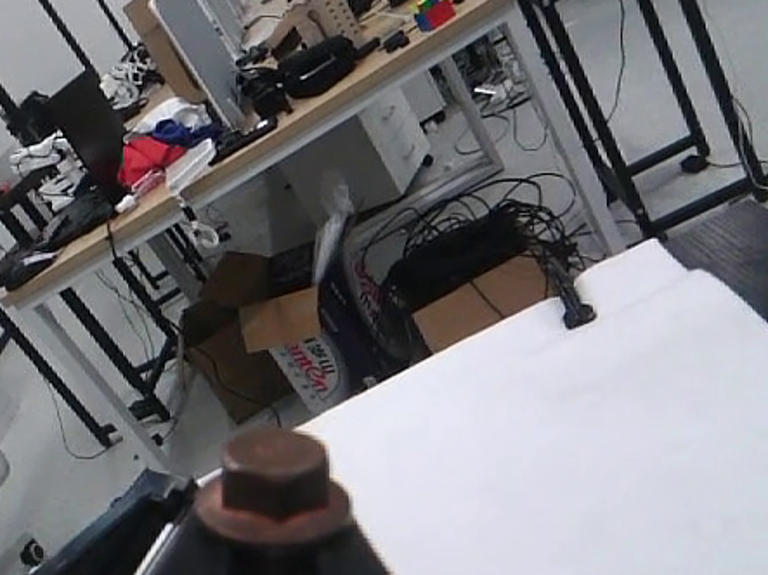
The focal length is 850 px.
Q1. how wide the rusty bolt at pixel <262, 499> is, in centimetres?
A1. 2 centimetres or so.

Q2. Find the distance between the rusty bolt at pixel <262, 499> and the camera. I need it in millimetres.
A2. 105 millimetres from the camera.

